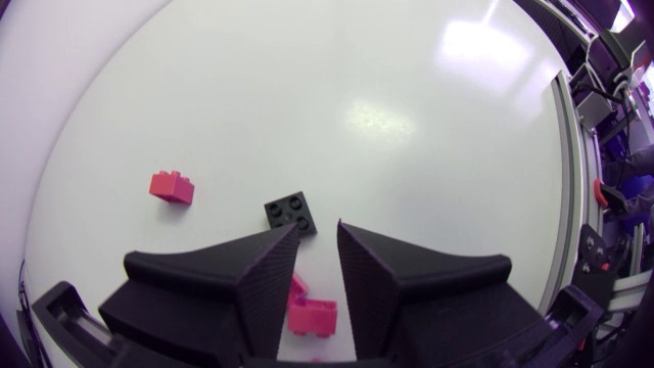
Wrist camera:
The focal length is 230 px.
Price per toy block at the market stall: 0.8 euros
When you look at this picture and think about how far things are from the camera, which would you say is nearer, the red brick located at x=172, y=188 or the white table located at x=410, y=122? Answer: red brick
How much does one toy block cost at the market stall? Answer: 0.8 euros
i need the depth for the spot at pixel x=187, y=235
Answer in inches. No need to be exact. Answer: 7
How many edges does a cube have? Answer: Twelve edges
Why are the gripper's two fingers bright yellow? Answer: They aren't yellow; the gripper's fingers are black.
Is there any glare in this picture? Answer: Yes, bright light reflects off the surface toward the upper right.
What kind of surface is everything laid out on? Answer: The things are on a smooth, shiny white tabletop.
